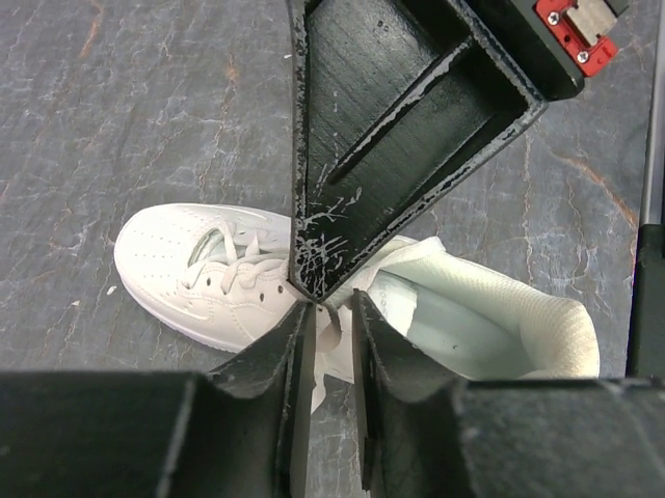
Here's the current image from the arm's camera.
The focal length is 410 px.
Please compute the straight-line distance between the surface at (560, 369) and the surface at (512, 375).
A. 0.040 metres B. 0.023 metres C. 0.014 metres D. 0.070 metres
D
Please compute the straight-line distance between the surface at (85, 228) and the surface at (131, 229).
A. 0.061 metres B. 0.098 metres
B
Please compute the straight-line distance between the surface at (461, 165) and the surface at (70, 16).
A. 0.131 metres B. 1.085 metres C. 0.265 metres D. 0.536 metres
D
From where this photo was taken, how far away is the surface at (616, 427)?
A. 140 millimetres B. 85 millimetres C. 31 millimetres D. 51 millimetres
C
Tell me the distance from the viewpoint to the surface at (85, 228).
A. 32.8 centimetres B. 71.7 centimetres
A
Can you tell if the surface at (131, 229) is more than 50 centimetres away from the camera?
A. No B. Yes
A
